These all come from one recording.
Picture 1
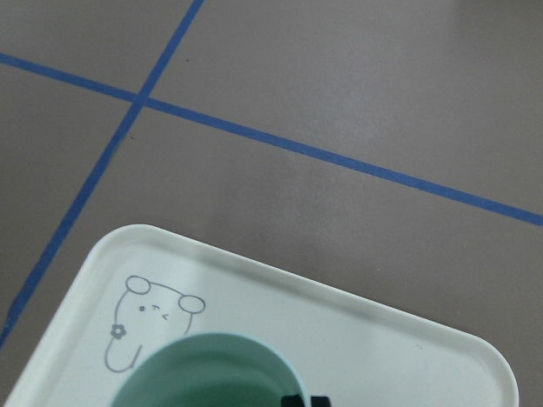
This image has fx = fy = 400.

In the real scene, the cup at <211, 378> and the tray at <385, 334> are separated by 4.5 inches, point to point.
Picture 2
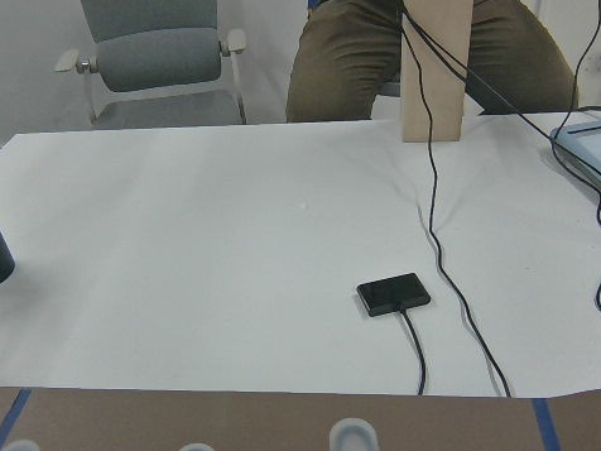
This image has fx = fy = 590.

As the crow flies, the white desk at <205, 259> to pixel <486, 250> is 14.2 inches.
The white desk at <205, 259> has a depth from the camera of 30.1 inches.
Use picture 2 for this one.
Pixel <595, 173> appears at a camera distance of 32.3 inches.
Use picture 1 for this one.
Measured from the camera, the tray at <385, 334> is 10.0 inches away.
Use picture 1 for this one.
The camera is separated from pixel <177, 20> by 14.8 inches.
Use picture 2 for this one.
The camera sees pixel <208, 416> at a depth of 17.2 inches.
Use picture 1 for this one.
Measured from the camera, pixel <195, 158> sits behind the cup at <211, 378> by 4.2 inches.
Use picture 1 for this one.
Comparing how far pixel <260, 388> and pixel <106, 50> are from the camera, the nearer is pixel <260, 388>.
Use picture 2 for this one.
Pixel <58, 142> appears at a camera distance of 43.0 inches.
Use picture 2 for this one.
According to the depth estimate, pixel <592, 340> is 23.9 inches from the camera.
